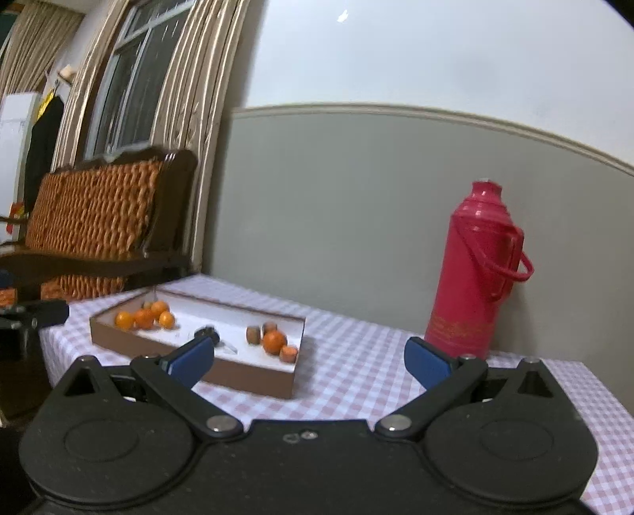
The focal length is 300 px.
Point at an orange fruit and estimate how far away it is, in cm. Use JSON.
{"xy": [274, 340], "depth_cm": 46.5}
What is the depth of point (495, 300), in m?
0.481
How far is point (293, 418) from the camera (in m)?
0.324
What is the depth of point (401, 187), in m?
0.688
